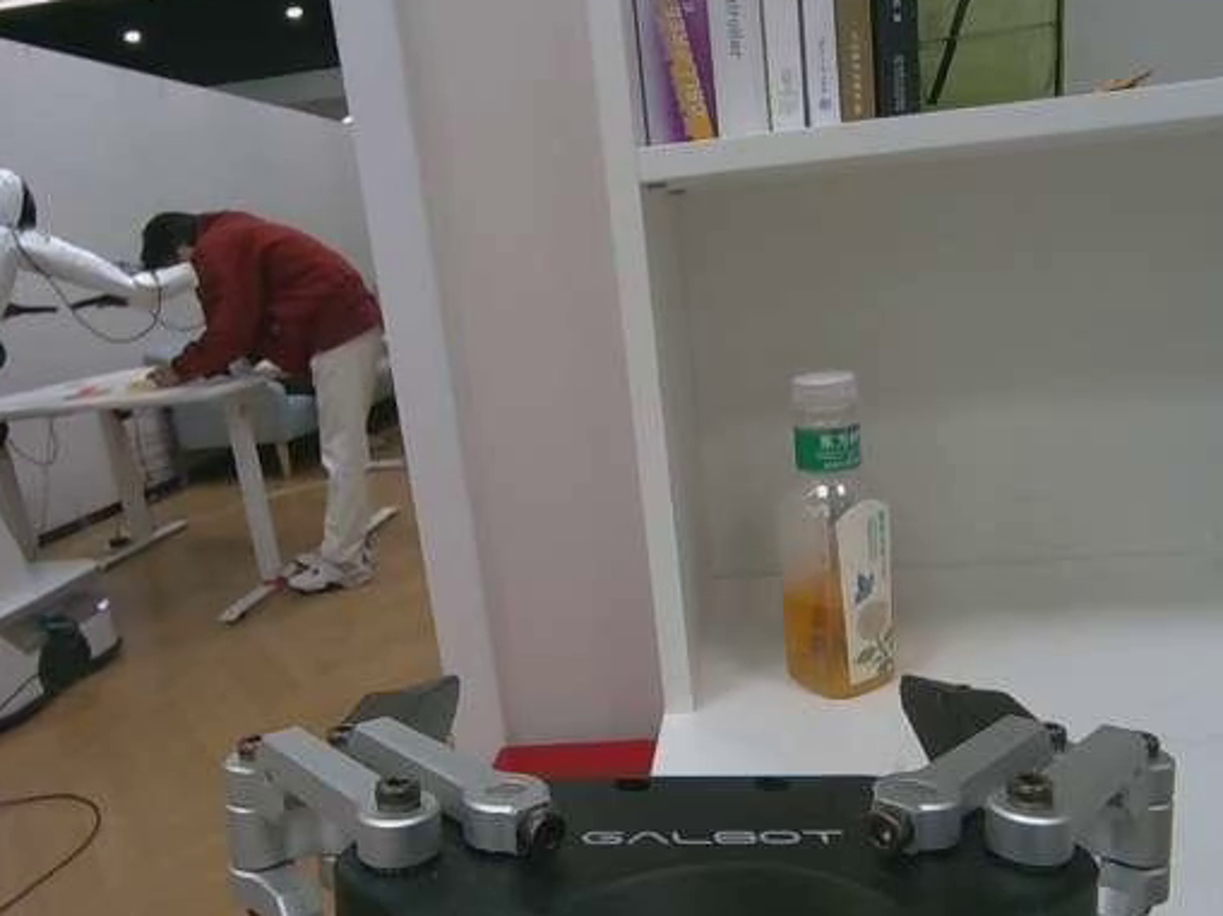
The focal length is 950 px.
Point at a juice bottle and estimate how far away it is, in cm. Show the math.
Position in the image: (834, 534)
Opposite edges: (829, 373), (841, 695)
Size in pixels = √((841 − 829)² + (695 − 373)²) = 322 px
Real size ≈ 20.3 cm
Depth = focal length × real size / size in pixels = 950 × 20.3 / 322 = 59.9 cm
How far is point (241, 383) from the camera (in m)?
3.047
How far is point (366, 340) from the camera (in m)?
2.984
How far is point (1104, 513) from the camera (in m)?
0.771
